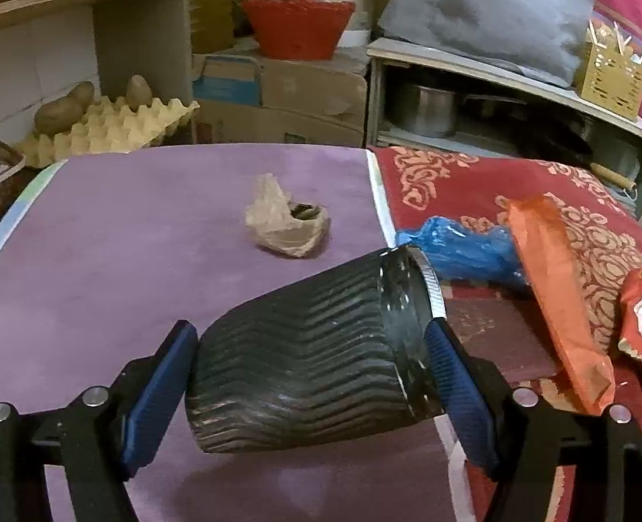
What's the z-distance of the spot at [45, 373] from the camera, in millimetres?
159 millimetres
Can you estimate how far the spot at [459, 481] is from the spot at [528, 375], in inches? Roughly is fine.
3 inches
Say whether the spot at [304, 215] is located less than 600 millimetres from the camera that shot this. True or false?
true
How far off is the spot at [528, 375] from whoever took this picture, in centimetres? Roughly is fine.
18 centimetres
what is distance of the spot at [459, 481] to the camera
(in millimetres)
141 millimetres
